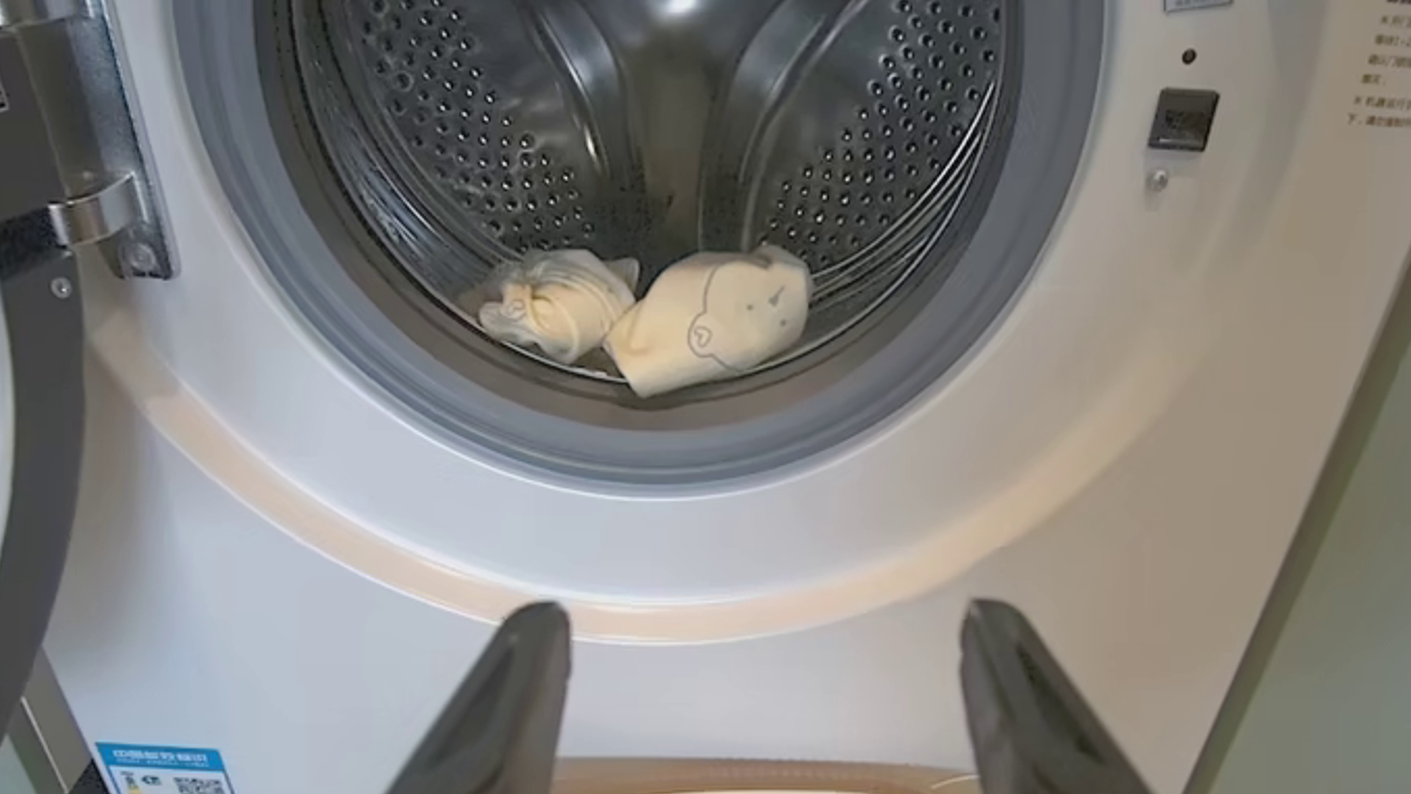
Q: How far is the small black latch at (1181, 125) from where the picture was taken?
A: 373 mm
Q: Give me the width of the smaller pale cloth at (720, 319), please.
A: 61 mm
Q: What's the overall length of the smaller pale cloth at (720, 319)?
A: 102 mm
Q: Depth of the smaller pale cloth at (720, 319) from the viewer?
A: 491 mm
